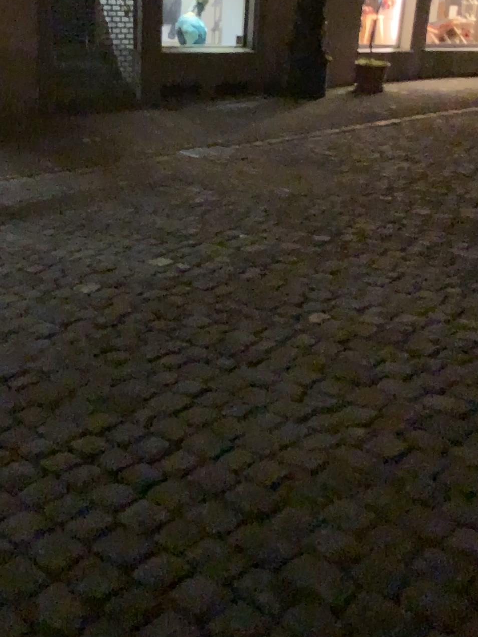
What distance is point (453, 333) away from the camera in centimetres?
339

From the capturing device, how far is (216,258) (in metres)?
4.51

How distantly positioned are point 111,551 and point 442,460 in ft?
3.43

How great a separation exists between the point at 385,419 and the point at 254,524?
2.41ft

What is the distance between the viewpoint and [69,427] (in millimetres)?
2704

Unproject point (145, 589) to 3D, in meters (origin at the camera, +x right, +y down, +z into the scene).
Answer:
(-0.23, 0.66, 1.95)

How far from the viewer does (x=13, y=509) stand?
2.26 metres

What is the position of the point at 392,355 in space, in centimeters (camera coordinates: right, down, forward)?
(62, 15, 319)

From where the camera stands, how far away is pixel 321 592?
1918mm

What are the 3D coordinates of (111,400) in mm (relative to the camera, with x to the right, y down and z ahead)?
(-466, 300, 2880)

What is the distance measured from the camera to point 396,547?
2076mm

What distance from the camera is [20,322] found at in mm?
3667

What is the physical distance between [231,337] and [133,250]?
4.87ft

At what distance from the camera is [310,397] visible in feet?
9.42

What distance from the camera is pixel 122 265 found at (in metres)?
4.43
